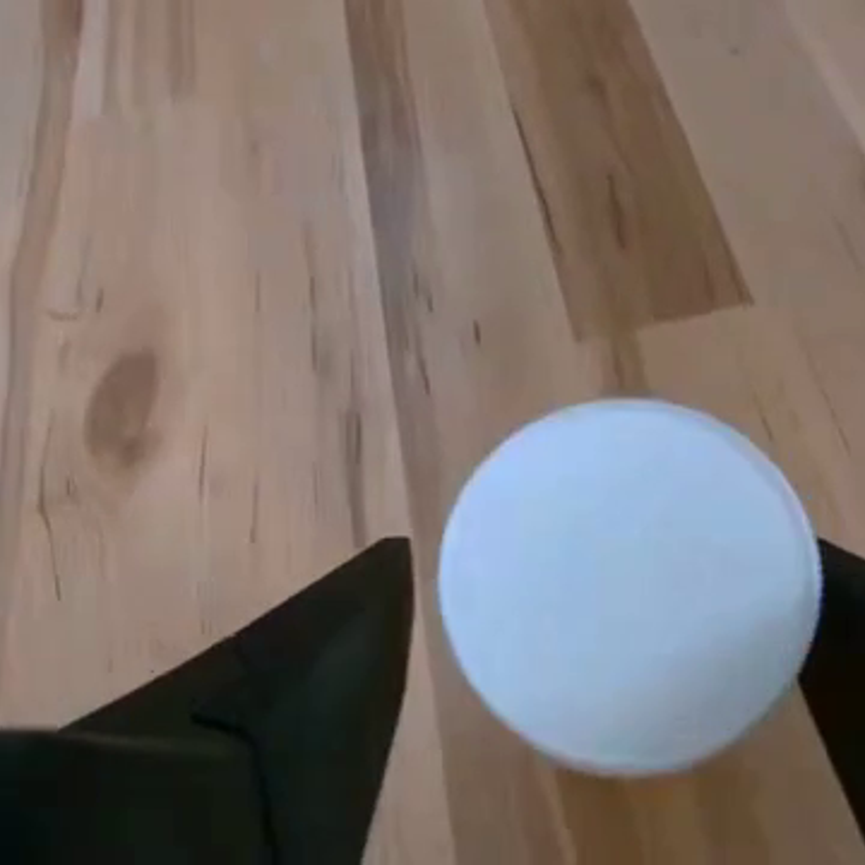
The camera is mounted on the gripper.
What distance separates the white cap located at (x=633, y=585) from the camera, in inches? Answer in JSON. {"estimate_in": 3.6}
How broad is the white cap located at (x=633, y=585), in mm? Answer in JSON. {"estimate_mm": 44}
